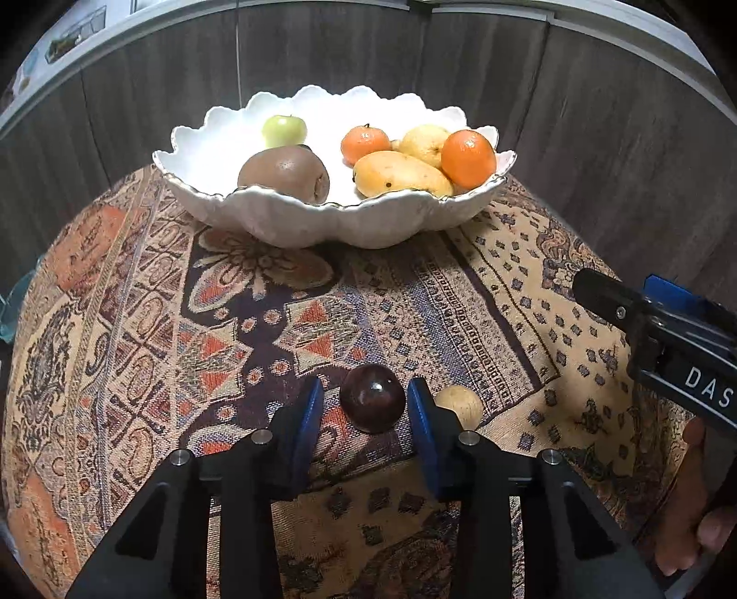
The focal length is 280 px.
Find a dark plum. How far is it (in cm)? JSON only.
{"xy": [372, 399], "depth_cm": 10.6}
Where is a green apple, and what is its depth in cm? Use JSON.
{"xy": [284, 131], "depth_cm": 22.2}
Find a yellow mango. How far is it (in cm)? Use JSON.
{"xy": [401, 174], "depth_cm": 17.8}
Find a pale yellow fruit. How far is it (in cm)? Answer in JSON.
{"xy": [424, 143], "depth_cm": 19.1}
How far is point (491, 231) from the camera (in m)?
0.212
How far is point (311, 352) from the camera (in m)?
0.136
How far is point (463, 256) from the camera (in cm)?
18.9
